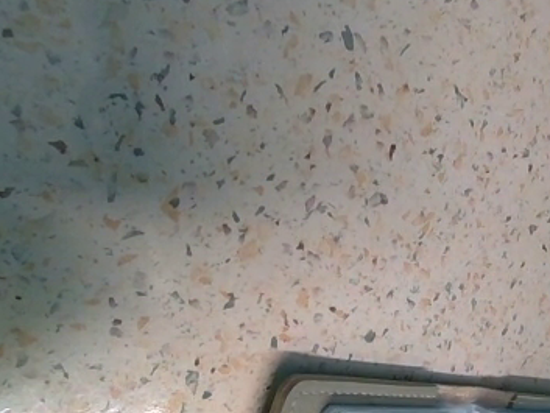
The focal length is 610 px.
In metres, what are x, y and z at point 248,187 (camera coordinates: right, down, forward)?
(-0.005, -0.004, 0.125)

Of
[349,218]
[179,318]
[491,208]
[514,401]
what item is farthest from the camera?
[514,401]

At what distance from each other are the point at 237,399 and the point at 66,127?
0.07 meters

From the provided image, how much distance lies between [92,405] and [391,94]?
0.304ft

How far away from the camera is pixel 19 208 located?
10.1 centimetres

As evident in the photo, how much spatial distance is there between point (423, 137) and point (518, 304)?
0.257 ft

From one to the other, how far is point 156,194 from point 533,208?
126mm

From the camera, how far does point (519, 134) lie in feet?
0.57

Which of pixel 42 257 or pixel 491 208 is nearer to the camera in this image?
pixel 42 257

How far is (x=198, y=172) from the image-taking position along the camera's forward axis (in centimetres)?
11.8

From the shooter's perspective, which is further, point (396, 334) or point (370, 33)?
point (396, 334)

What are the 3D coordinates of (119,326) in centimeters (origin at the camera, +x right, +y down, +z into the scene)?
(-2.9, 2.3, 11.5)

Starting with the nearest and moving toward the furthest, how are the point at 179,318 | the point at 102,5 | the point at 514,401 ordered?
the point at 102,5
the point at 179,318
the point at 514,401

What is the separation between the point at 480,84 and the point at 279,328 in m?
0.08

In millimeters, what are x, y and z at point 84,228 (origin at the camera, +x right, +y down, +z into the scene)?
(-33, 4, 108)

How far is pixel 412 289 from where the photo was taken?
16.1 centimetres

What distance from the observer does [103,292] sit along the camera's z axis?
0.11 metres

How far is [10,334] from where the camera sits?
104 mm

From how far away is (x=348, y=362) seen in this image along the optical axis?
0.15 metres

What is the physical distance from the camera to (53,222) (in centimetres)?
10.5

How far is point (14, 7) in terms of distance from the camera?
95 millimetres

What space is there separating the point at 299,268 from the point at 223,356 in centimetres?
2.6

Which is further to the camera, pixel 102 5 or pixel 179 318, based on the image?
pixel 179 318
